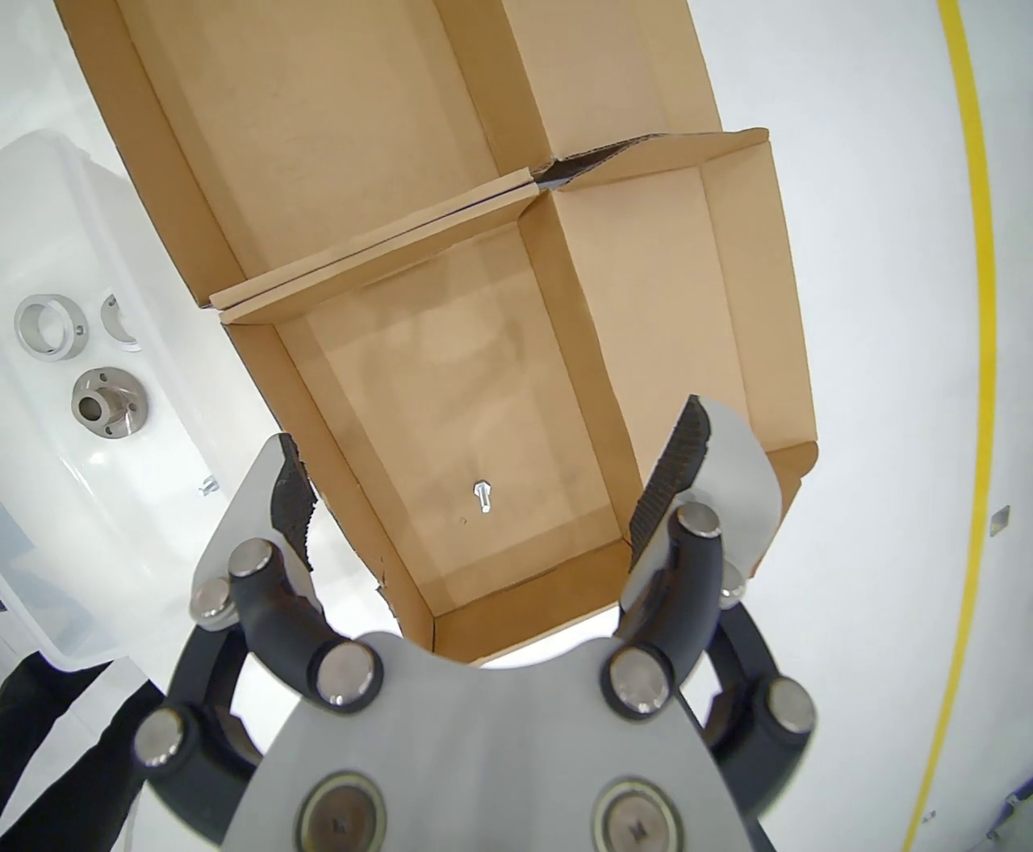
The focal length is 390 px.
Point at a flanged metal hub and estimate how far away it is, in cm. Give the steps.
Position in the image: (103, 398)
Edge pixels: (109, 366), (109, 438)
Apparent size = 438 - 366 = 72 px
Actual size ≈ 5.5 cm
Distance = focal length * actual size / apparent size = 390 * 5.5 / 72 = 29.8 cm
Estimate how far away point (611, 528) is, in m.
0.38
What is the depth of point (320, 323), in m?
0.29
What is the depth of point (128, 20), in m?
0.23
